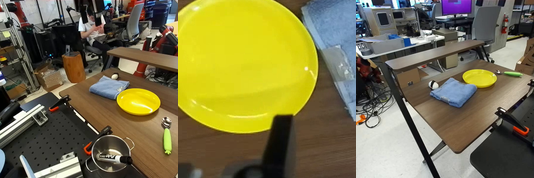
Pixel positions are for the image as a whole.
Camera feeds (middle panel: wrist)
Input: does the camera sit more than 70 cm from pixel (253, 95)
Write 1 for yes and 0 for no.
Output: 0
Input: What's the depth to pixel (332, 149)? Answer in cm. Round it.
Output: It's 58 cm away.
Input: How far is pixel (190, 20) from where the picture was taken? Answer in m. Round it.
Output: Maybe 0.52 m.
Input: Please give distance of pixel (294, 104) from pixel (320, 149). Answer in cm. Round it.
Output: Just about 8 cm.
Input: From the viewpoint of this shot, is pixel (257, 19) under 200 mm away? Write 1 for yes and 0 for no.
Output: 0
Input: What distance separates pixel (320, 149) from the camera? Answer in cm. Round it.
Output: Estimated at 59 cm.
